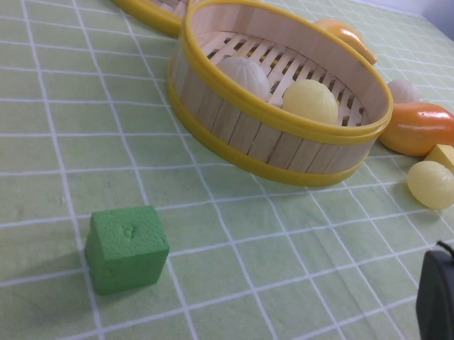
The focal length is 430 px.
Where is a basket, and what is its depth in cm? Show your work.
Pixel: (298, 151)
Edge pixels: (176, 46), (372, 143)
Size in pixels = √((372 - 176)² + (143 - 46)²) = 219 px
True size ≈ 19.3 cm
Depth = focal length × true size / size in pixels = 430 × 19.3 / 219 = 37.9 cm
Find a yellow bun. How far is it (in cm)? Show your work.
Pixel: (430, 181)
Edge pixels: (413, 165), (452, 204)
Size in pixels = √((452 - 413)² + (204 - 165)²) = 55 px
True size ≈ 5.3 cm
Depth = focal length × true size / size in pixels = 430 × 5.3 / 55 = 41.4 cm
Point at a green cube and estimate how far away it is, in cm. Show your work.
Pixel: (127, 243)
Edge pixels: (86, 256), (166, 238)
Size in pixels = √((166 - 86)² + (256 - 238)²) = 82 px
True size ≈ 4.7 cm
Depth = focal length × true size / size in pixels = 430 × 4.7 / 82 = 24.6 cm
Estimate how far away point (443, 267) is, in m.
0.103
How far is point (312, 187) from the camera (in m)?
0.384
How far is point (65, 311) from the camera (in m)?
0.227
